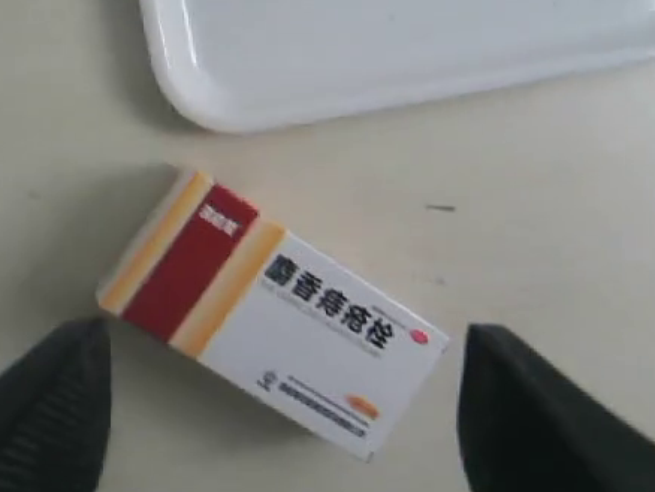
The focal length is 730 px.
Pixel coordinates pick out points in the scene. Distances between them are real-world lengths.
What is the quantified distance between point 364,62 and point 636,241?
0.150m

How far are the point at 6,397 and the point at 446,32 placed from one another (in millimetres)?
250

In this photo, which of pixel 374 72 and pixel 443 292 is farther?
pixel 443 292

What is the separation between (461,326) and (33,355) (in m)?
0.248

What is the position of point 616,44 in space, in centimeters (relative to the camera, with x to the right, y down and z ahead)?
(12.3, -8.7, 31.8)

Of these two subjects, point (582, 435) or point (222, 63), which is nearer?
point (582, 435)

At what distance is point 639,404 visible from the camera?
358mm

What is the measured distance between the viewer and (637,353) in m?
0.352

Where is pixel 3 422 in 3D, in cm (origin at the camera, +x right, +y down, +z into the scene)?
(-3.6, 2.0, 8.3)

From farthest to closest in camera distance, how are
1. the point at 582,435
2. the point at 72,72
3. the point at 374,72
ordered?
the point at 374,72
the point at 72,72
the point at 582,435

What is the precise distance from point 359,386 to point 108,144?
0.433 ft

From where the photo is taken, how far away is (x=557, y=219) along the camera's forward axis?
1.076 feet

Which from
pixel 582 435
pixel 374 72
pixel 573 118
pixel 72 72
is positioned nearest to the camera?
pixel 582 435

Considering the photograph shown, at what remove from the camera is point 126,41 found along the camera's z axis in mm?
268

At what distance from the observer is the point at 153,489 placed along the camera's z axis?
1.001ft

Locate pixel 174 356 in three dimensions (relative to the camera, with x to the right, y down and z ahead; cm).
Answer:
(-6.1, 4.4, 29.6)

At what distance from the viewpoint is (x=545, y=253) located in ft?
1.082

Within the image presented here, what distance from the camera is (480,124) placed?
31.0 cm

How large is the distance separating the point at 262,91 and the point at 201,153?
0.034 meters

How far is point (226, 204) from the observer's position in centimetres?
25.7

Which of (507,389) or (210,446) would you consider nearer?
(507,389)

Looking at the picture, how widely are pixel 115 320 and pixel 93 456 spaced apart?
0.186m

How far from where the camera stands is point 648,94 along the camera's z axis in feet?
1.075
